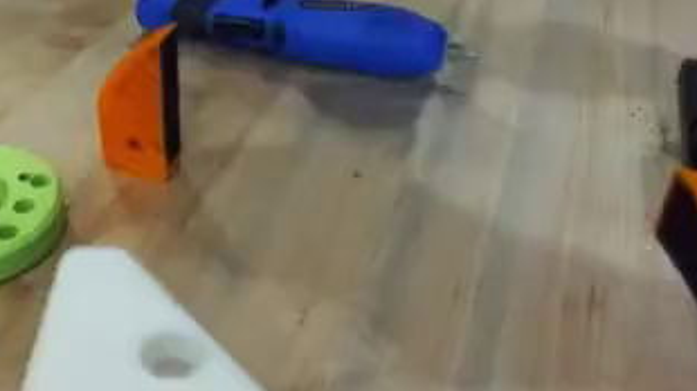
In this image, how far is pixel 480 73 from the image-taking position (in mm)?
560

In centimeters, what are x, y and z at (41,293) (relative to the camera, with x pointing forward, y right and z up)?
(36.7, -14.1, -4.5)

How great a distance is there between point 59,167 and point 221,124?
0.322 ft

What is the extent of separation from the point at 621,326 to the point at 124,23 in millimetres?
377

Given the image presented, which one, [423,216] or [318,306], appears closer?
[318,306]

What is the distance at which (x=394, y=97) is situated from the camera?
52.4cm

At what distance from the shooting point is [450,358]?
36.6cm

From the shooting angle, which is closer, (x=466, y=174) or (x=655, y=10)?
(x=466, y=174)

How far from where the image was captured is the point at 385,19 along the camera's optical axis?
51.3 cm

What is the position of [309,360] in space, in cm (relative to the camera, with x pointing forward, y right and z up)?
(35.6, -1.7, -7.1)

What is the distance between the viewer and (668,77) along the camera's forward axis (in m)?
0.58

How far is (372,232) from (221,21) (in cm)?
19.1

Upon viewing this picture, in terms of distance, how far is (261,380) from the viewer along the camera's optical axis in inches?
13.60

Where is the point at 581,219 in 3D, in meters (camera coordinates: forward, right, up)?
(0.450, 0.123, -0.012)

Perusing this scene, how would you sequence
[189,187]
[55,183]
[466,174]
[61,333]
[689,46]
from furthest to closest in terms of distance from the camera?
[689,46], [466,174], [189,187], [55,183], [61,333]

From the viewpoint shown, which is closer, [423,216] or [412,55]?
[423,216]

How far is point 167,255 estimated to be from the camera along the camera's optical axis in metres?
0.39

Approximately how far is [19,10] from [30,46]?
5.3cm

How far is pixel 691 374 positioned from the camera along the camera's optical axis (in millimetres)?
376

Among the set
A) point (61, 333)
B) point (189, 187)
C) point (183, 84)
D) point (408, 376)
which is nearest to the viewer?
point (61, 333)

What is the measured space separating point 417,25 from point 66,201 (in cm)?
24.0

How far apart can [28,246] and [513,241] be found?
24.0cm

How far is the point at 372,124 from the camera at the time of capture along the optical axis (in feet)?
1.64
